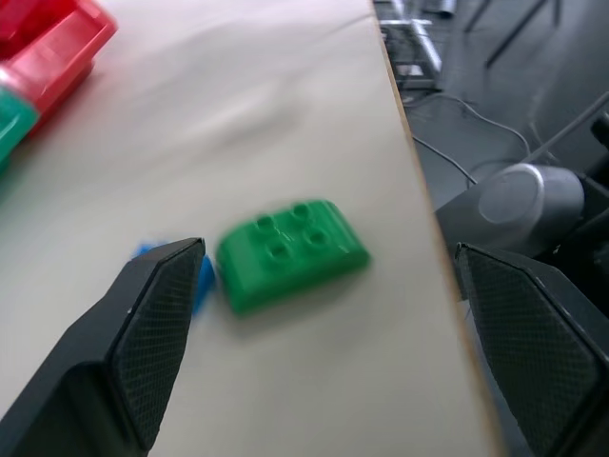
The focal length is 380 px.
What's the z-distance of the green block near (297,248) from the camera? A rough figure will do.

15 cm

